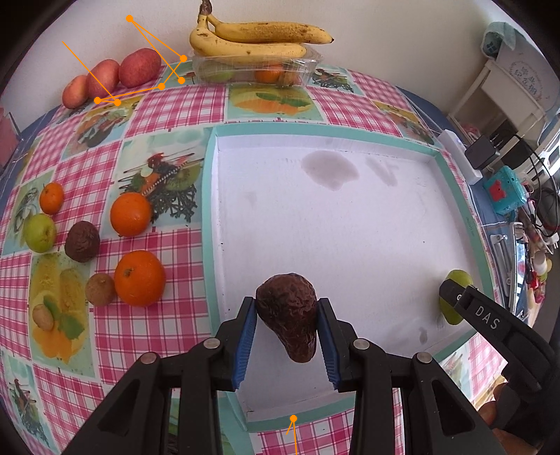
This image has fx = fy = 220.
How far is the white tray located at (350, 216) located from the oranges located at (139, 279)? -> around 6.8 in
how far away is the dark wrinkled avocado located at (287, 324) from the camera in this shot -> around 4.1 in
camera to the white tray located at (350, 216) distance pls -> around 7.3 in
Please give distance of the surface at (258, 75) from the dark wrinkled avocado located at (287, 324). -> around 12.3 in
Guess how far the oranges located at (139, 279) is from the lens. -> around 4.3 in
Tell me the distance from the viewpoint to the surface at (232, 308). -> around 5.6 in
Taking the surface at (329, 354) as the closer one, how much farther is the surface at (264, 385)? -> around 1.8 in
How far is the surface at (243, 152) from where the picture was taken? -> around 7.4 in
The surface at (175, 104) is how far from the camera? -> around 8.0 in
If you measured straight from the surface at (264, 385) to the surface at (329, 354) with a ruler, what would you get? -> around 3.0 in
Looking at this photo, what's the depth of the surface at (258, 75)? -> around 9.2 in
